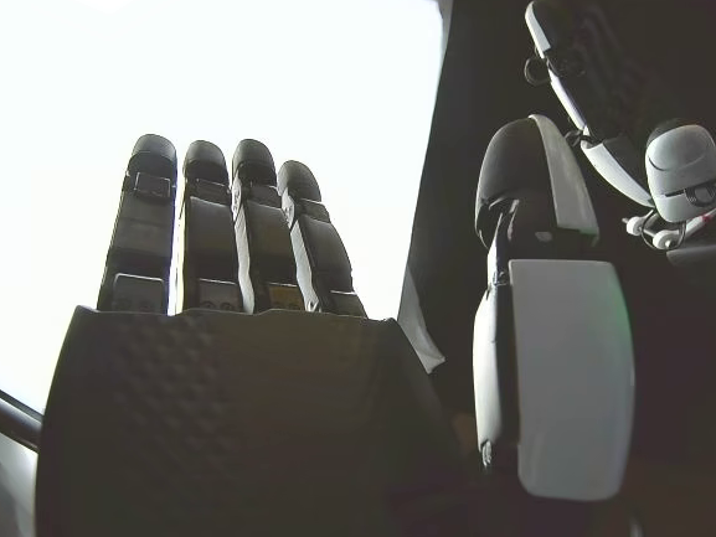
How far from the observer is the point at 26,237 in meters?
0.290

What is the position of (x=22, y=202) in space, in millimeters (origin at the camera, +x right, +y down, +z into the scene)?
(-254, -50, 285)

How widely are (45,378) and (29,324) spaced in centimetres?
5.2

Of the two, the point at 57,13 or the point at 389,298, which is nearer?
the point at 57,13

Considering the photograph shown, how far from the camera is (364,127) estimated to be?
0.471 meters

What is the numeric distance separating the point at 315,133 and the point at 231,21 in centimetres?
12.9

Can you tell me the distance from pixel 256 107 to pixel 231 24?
0.072 meters

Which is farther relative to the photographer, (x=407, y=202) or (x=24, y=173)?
(x=407, y=202)

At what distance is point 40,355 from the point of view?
313 mm

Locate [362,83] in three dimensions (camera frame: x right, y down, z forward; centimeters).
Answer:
(0.5, -20.9, 45.5)

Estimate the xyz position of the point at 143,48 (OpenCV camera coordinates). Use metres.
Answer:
(-0.173, -0.178, 0.313)

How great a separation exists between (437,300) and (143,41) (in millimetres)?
532

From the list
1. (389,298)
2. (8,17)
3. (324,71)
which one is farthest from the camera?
(389,298)

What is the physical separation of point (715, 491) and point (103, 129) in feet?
4.413

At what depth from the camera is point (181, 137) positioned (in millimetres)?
348

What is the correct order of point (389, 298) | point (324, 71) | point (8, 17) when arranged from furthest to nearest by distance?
point (389, 298) → point (324, 71) → point (8, 17)

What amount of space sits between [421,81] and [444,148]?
0.098 meters

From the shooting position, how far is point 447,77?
53.4 centimetres

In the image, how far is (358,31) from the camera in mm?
434

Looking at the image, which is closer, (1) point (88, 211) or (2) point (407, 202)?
(1) point (88, 211)

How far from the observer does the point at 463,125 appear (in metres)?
0.560

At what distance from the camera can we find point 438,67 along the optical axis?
20.28 inches

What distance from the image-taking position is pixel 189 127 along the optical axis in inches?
13.80
